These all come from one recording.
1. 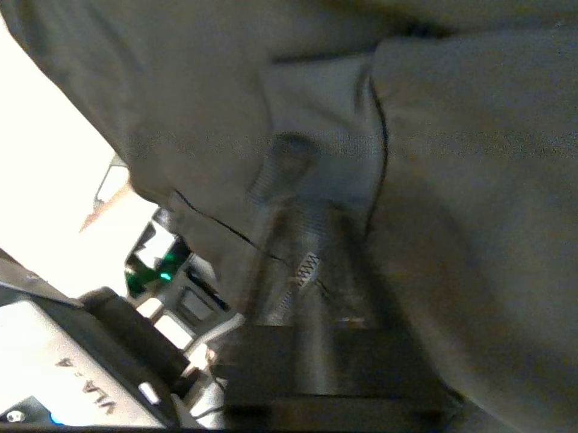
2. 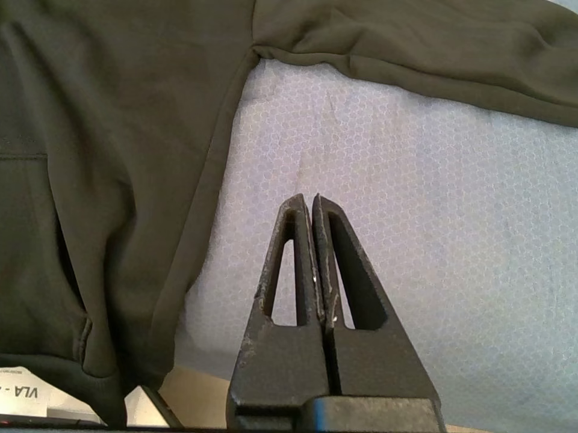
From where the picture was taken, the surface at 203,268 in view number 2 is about 264 millimetres away.
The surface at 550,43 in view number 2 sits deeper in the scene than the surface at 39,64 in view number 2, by 73 millimetres.
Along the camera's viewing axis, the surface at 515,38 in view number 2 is 351 millimetres out.
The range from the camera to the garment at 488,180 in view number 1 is 152 millimetres.
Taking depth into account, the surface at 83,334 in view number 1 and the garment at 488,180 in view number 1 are 358 millimetres apart.
